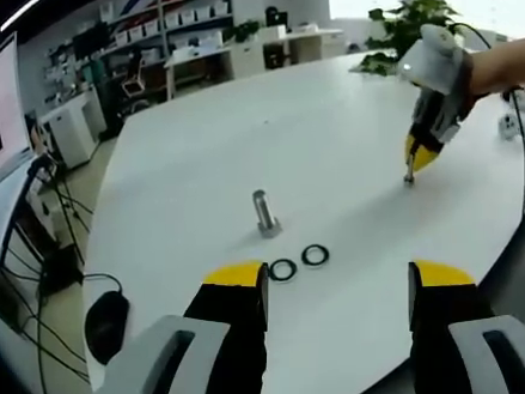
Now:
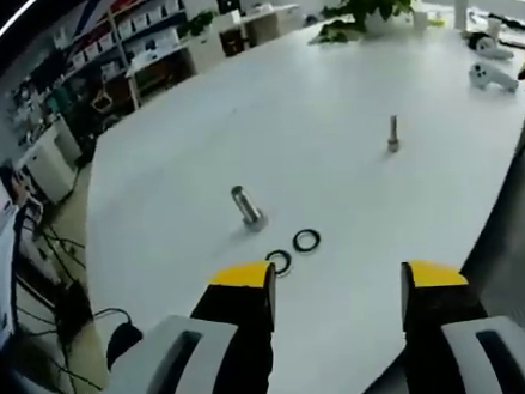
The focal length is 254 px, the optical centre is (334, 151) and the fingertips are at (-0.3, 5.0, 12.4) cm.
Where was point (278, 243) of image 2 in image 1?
[288, 253]
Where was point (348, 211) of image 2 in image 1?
[360, 234]
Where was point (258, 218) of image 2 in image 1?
[273, 225]
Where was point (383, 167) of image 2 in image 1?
[398, 200]
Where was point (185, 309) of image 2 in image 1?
[180, 308]
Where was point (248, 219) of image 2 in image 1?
[263, 225]
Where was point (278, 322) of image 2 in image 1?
[271, 324]
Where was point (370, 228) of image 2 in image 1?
[378, 254]
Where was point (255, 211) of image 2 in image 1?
[271, 218]
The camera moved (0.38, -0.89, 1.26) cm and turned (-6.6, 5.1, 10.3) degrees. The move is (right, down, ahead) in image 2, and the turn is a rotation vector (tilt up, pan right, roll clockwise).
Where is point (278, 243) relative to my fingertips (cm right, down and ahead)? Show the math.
Match in image 1: (288, 253)
Lens distortion: too large to triangulate
Estimated depth ~ 29.9 cm
Right of the camera ~ -7.0 cm
Down from the camera ~ 11.5 cm
From the fingertips = (right, down, depth) - fingertips = (-7.0, 11.5, 29.9) - (-0.3, 5.0, 12.4) = (-6.7, 6.5, 17.5) cm
Between the fingers? no
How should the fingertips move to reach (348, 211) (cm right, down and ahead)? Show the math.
Match in image 1: (360, 234)
Lens distortion: too large to triangulate
Estimated depth ~ 32.3 cm
Right of the camera = (x - centre x) * depth / focal length = (348 - 334) * 32.3 / 254 = 1.8 cm
Down from the camera = (y - centre y) * depth / focal length = (211 - 151) * 32.3 / 254 = 7.6 cm
From the fingertips = (right, down, depth) - fingertips = (1.8, 7.6, 32.3) - (-0.3, 5.0, 12.4) = (2.1, 2.6, 19.9) cm
Between the fingers? no
